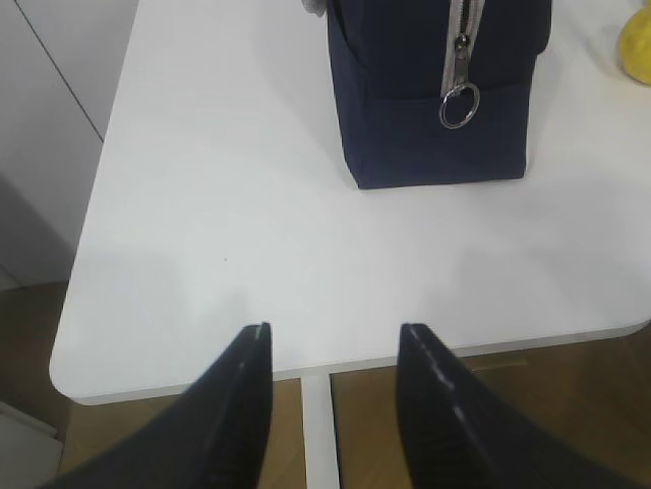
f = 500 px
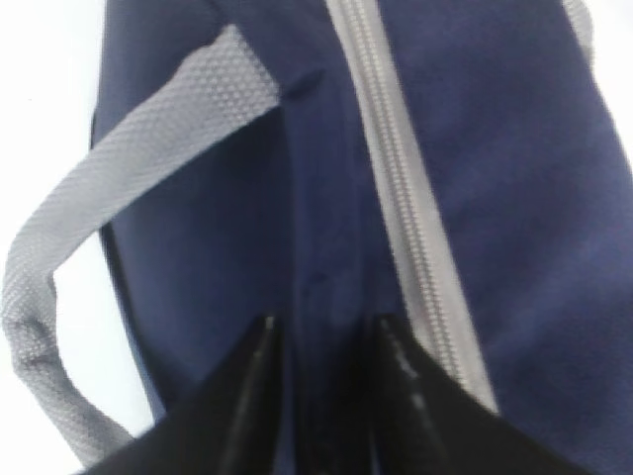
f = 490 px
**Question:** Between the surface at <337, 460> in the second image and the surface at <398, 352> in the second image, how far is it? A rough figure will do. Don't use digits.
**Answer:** Three centimetres

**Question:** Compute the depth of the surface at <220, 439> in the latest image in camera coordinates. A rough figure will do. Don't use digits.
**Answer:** Seven centimetres

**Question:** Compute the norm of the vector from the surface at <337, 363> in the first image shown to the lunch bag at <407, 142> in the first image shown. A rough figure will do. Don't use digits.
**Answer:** Eighteen centimetres

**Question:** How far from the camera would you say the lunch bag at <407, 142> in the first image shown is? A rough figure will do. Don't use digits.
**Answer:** Thirty-nine centimetres

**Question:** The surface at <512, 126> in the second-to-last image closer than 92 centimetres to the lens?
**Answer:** Yes

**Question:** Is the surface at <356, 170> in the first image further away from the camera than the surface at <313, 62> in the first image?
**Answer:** No

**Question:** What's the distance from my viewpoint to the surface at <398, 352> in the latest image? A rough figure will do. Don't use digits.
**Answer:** Ten centimetres

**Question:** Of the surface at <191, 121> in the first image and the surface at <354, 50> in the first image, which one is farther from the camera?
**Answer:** The surface at <191, 121> in the first image

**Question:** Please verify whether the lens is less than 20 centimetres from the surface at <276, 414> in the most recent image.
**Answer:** Yes

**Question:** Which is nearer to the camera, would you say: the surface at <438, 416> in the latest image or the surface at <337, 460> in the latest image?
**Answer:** The surface at <438, 416> in the latest image

